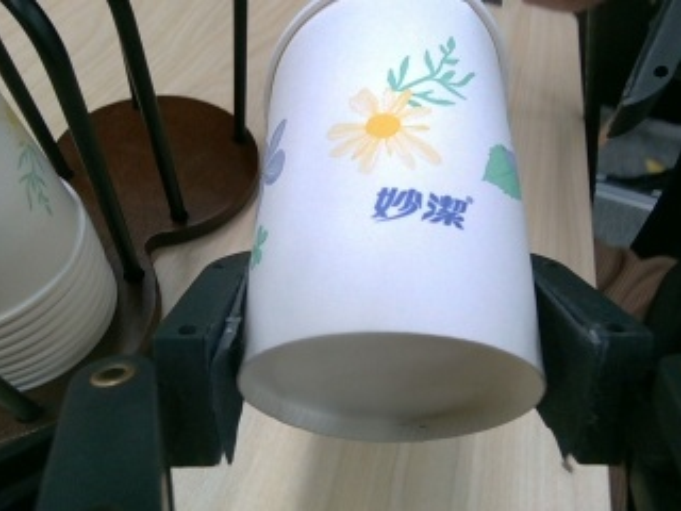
When the point at column 424, row 113 and the point at column 105, row 294 are compared by distance to the camera, the closer is the point at column 424, row 113.
Depth comparison of the point at column 245, row 460 and the point at column 533, row 324: the farther is the point at column 245, row 460.
Between the point at column 135, row 392 and the point at column 11, row 135, the one that lies farther from the camera is the point at column 11, row 135.
The distance between the lens and the point at column 322, row 397 is 8 cm.
